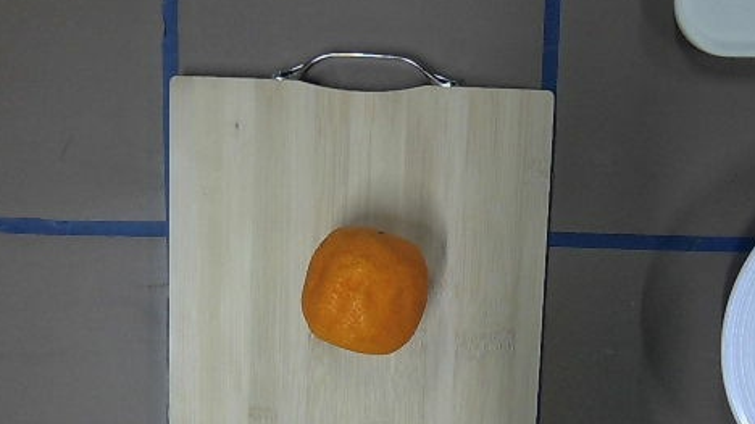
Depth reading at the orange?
41.2 centimeters
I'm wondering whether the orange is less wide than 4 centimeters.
no
